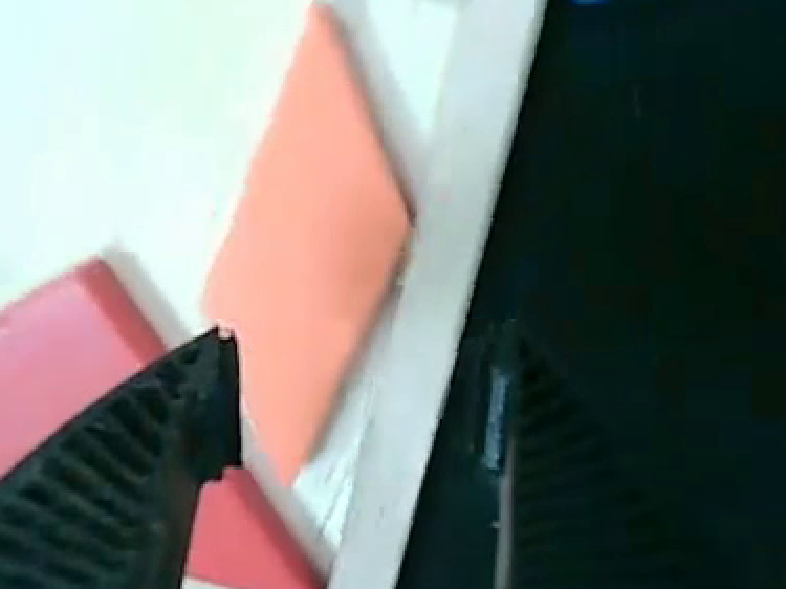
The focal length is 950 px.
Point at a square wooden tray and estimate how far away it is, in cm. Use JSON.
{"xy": [489, 168], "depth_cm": 14.0}
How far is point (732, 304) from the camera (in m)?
0.146
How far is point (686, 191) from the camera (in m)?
0.143
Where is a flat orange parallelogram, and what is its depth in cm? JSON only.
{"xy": [311, 219], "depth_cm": 14.7}
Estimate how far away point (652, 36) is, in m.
0.138
